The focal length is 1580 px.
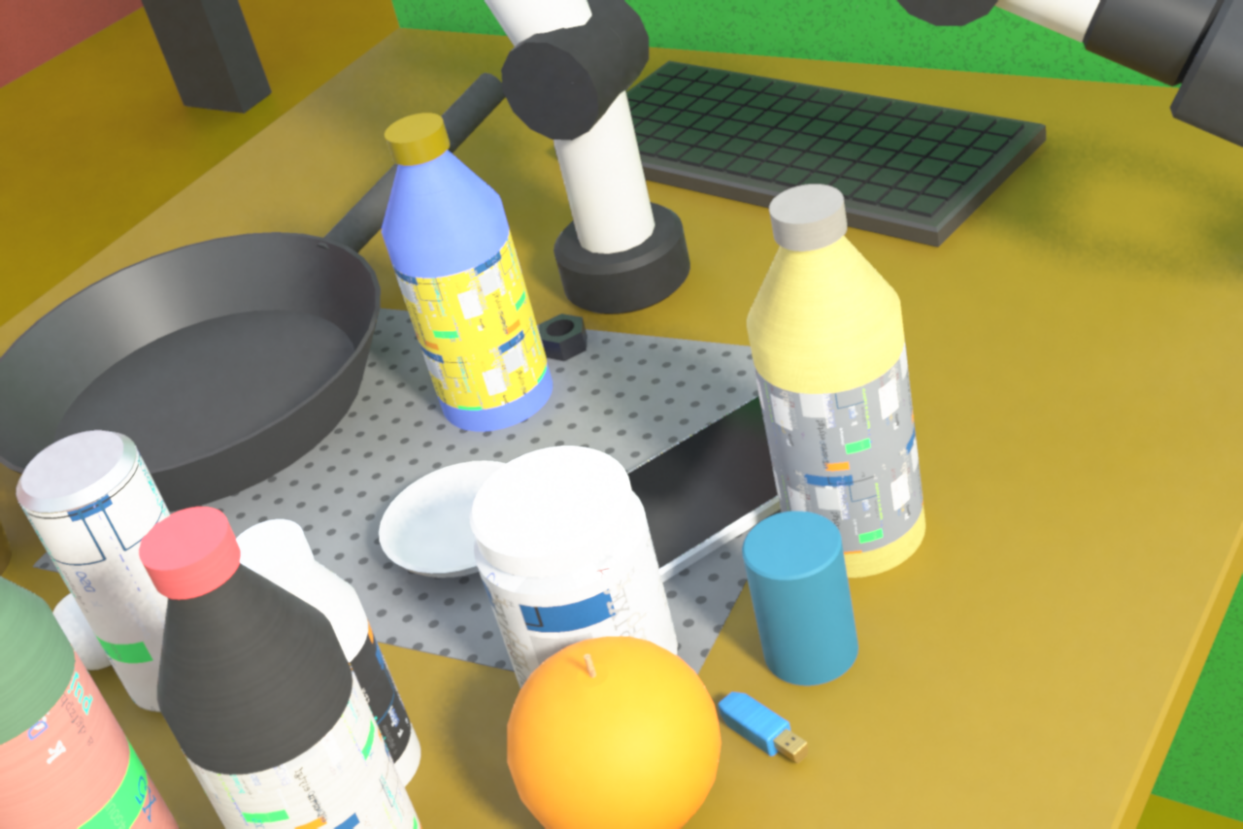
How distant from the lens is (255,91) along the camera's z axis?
10.182 feet

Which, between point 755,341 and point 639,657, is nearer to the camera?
point 639,657

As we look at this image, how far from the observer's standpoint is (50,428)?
94.2 cm

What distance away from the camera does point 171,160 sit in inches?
117.74

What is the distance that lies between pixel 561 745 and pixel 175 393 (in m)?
0.46

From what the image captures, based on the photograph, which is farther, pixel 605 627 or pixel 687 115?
pixel 687 115

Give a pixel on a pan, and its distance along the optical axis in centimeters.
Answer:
(214, 348), 98.3 centimeters

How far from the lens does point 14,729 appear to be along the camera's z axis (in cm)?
56.6

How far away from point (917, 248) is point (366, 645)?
0.44 metres

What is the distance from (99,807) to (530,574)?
0.19 meters

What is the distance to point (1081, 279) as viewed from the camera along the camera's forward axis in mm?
866

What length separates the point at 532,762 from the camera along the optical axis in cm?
59.3

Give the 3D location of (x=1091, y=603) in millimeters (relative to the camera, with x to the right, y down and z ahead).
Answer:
(202, 81, 680)

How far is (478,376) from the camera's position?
84.2 centimetres

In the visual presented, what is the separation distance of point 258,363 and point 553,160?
0.27 meters

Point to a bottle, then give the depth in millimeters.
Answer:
(263, 691), 525 millimeters

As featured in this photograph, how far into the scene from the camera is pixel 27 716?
0.57m

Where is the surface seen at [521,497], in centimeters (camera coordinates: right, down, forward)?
(-4.1, 3.4, 65.1)

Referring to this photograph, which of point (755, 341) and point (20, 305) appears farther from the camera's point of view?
point (20, 305)
